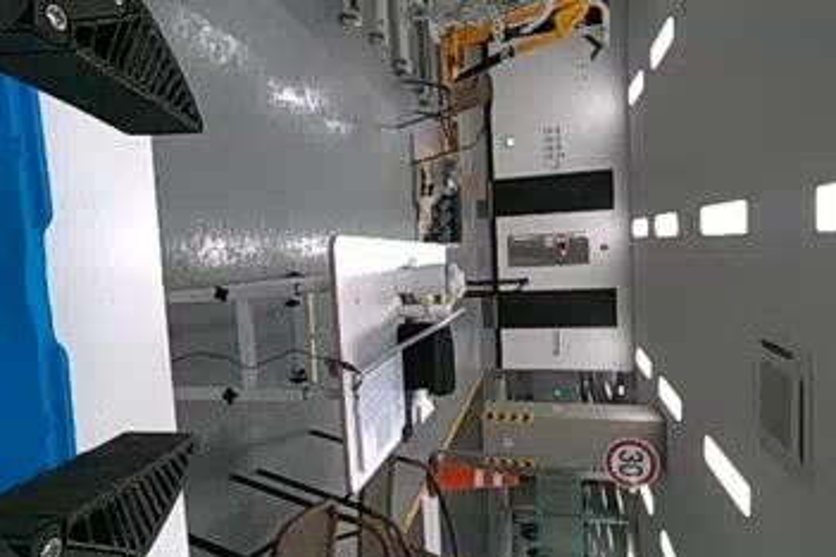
Q1. Turn this picture upside down. Is the round red-rimmed sign then on the right or left of the orange cone?
A1. Left

Q2. From the camera's view, the space between the orange cone and the round red-rimmed sign lies on which side of the orange cone, left or right?
A2. Right

